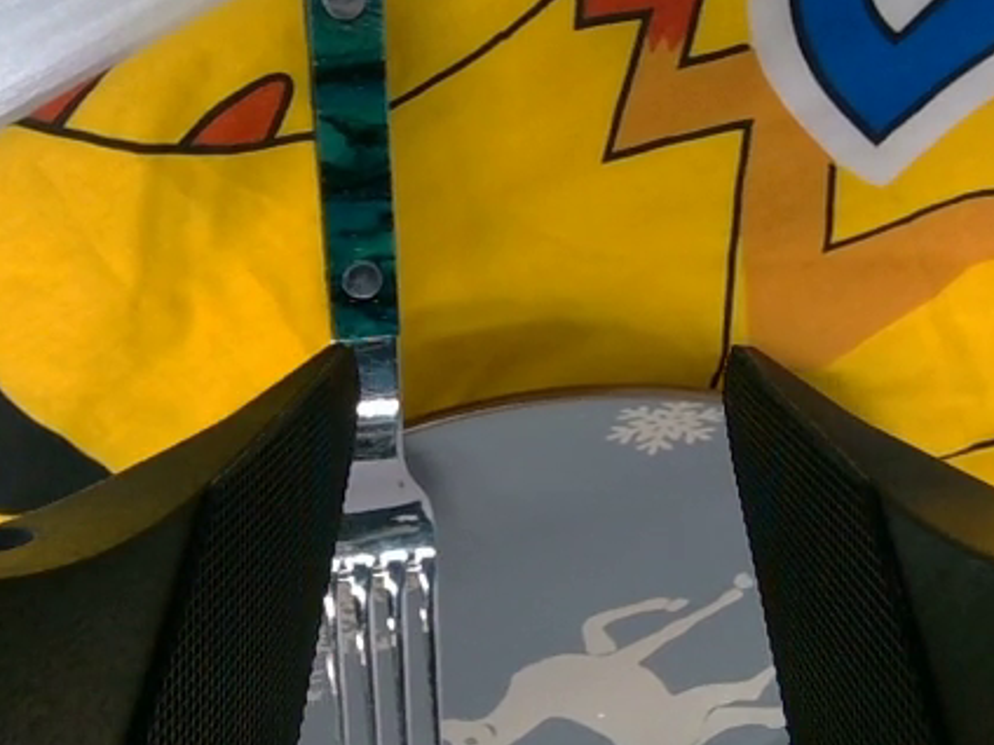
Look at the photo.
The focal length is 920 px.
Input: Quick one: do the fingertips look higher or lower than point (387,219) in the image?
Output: Lower.
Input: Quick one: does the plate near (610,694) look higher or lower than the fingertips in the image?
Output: Lower.
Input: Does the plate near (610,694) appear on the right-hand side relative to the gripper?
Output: Yes.
